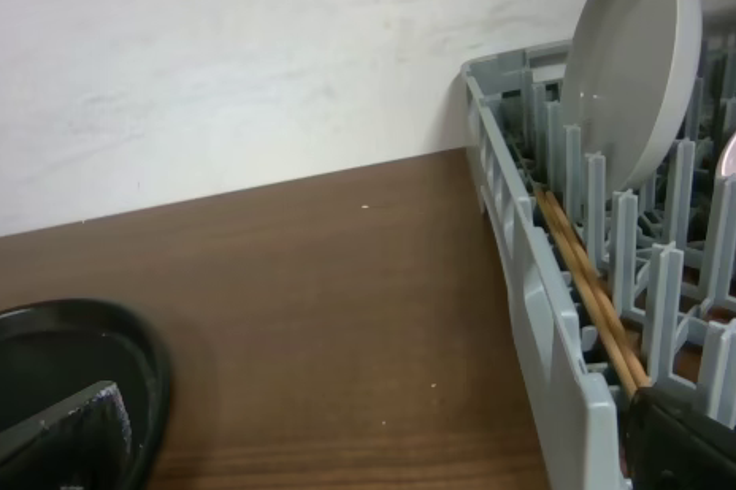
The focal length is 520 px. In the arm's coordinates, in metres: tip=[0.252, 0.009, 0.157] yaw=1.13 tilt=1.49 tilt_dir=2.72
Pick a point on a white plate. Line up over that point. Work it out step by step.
White plate: pixel (635, 49)
Where the gripper would land: below the image
Offset right in the image ≈ 0.190 m
Offset up in the image ≈ 0.326 m
Image right, in the arm's axes = (cos(yaw), sin(yaw)) = (cos(1.13), sin(1.13)) = (0.427, 0.904)
Image up, in the arm's axes = (-sin(yaw), cos(yaw)) = (-0.904, 0.427)
Move = offset right × image right + offset up × image up = 0.190 × (0.427, 0.904) + 0.326 × (-0.904, 0.427) = (-0.214, 0.311) m
Goal = tip + move = (0.252, 0.009) + (-0.214, 0.311) = (0.038, 0.320) m
Distance to move = √((-0.214)² + 0.311²) = 0.378 m
Lined up already (within 0.02 m)? 0.378 ≥ 0.02, so no
